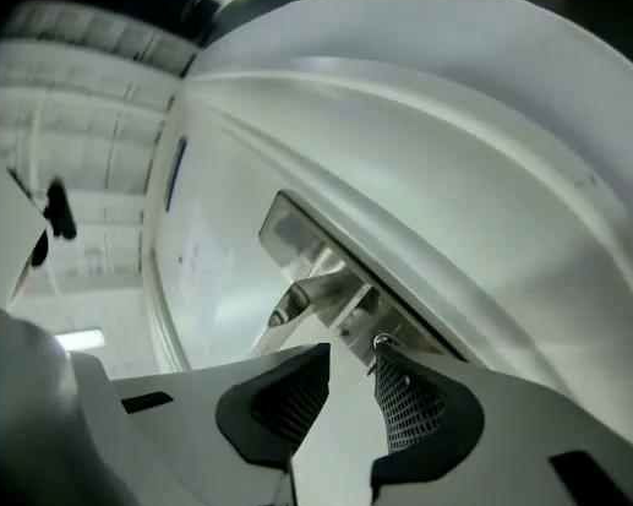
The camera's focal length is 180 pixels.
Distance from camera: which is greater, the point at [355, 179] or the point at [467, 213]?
The point at [355, 179].
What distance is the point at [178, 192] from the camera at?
Roughly 560 mm.
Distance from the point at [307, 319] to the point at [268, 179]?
Roughly 185 mm.
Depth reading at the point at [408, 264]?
Roughly 105 mm.
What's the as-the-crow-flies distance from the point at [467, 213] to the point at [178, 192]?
Roughly 760 mm.
